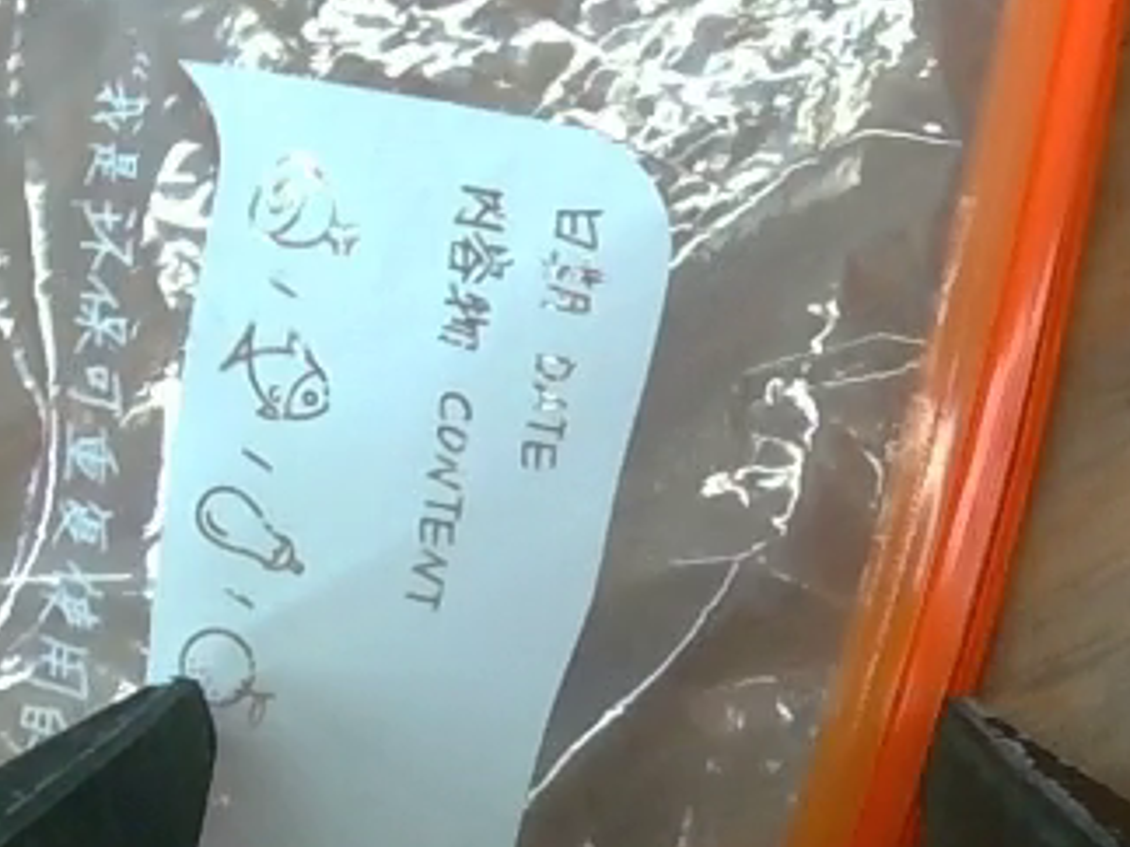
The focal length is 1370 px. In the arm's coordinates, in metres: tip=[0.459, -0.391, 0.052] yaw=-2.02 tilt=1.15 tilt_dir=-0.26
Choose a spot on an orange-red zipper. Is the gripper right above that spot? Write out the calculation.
Orange-red zipper: at (935, 589)
Going straight down, the gripper lands at: (637, 748)
Error right in the image ~ 0.038 m
Error up in the image ~ 0.015 m
Image right, in the arm's axes = (cos(yaw), sin(yaw)) = (cos(-2.02), sin(-2.02)) = (-0.434, -0.901)
Image up, in the arm's axes = (-sin(yaw), cos(yaw)) = (0.901, -0.434)
Move = error right * image right + error up * image up = 0.038 * (-0.434, -0.901) + 0.015 * (0.901, -0.434) = (-0.003, -0.041) m
New position = tip + move = (0.459, -0.391) + (-0.003, -0.041) = (0.456, -0.432) m
Distance to move = sqrt((-0.003)**2 + (-0.041)**2) = 0.041 m
Lined up (within 0.02 m)? 0.041 >= 0.02, so no
